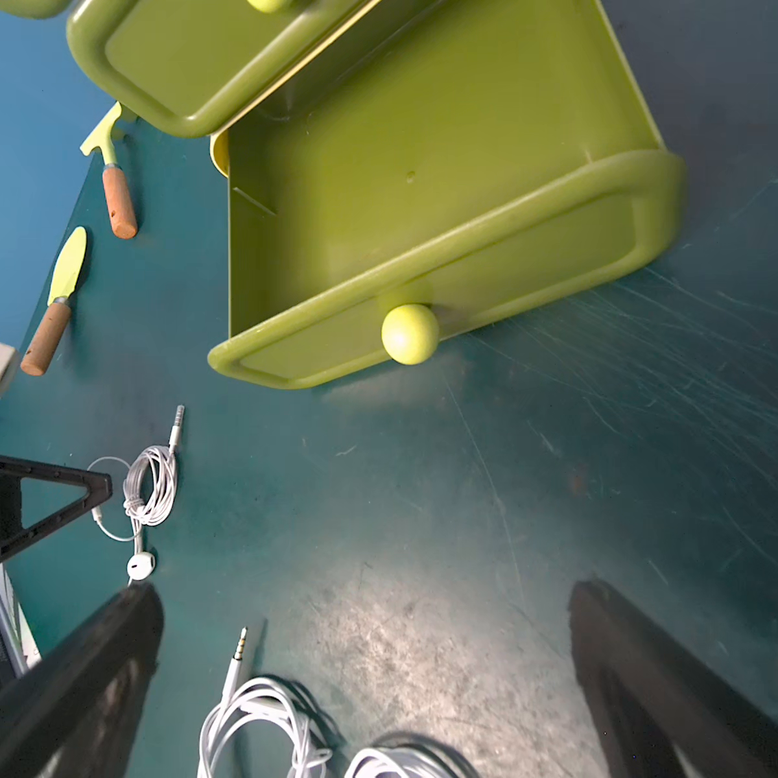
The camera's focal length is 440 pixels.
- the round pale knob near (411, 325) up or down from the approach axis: up
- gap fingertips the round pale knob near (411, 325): 10.5 cm
